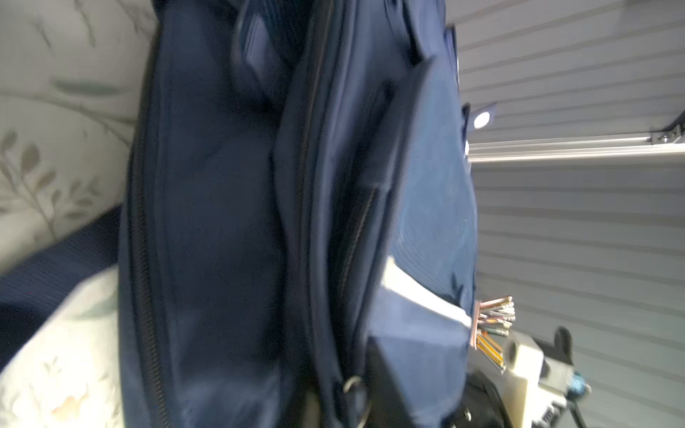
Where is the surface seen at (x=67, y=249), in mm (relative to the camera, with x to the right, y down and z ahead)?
(-110, 13, 96)

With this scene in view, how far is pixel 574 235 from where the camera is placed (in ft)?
1.907

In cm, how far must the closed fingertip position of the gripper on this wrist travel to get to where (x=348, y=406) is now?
2.5

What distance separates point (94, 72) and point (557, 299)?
0.816 metres

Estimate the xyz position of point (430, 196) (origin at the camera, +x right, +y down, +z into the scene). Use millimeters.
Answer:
(43, -8, 119)

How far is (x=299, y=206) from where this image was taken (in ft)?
0.271

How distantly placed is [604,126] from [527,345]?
0.596m

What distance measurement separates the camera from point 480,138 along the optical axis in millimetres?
702

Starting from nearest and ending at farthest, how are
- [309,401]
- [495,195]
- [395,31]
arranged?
[309,401], [395,31], [495,195]

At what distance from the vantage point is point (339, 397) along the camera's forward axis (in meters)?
0.070

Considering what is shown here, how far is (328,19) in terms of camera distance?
77 millimetres

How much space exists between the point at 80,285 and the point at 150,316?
1.47 inches

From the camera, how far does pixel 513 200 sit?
66.7 cm

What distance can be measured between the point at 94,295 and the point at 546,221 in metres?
0.812

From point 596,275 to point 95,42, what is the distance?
0.840 m

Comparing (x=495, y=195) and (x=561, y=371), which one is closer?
(x=561, y=371)

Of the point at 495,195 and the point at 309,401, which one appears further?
the point at 495,195

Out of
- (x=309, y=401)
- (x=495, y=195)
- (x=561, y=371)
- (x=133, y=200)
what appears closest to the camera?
(x=309, y=401)

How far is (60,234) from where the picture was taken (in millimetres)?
101

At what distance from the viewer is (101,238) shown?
4.05 inches

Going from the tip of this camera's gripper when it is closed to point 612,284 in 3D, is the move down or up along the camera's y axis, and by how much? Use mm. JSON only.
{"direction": "down", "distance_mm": 93}

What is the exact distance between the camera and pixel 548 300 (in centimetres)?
58.0

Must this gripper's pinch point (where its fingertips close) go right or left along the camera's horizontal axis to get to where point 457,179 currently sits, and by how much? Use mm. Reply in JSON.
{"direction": "right", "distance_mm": 70}

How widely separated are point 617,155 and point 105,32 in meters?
0.892

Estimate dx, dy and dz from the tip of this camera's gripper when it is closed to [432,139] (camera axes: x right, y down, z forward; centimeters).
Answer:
(3.9, -8.1, 1.0)

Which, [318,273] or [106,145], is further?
[106,145]

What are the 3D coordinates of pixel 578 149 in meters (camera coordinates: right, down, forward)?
(0.594, -0.153, 0.605)
